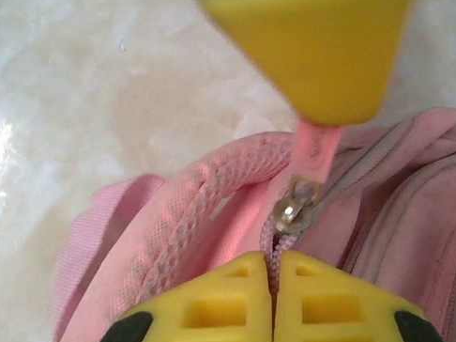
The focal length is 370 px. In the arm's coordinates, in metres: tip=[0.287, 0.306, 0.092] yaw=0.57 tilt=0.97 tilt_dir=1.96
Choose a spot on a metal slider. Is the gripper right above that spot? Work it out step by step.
Metal slider: at (290, 211)
Where the gripper would land: (222, 299)
Offset right in the image: about 0.004 m
Offset up in the image: about 0.014 m
Image right, in the arm's axes = (cos(yaw), sin(yaw)) = (cos(0.57), sin(0.57)) = (0.842, 0.540)
Image up, in the arm's axes = (-sin(yaw), cos(yaw)) = (-0.540, 0.842)
Move = offset right * image right + offset up * image up = 0.004 * (0.842, 0.540) + 0.014 * (-0.540, 0.842) = (-0.004, 0.014) m
Goal = tip + move = (0.287, 0.306) + (-0.004, 0.014) = (0.283, 0.320) m
Distance to move = sqrt((-0.004)^2 + 0.014^2) = 0.015 m
Lined up (within 0.02 m)? 0.015 < 0.02, so yes
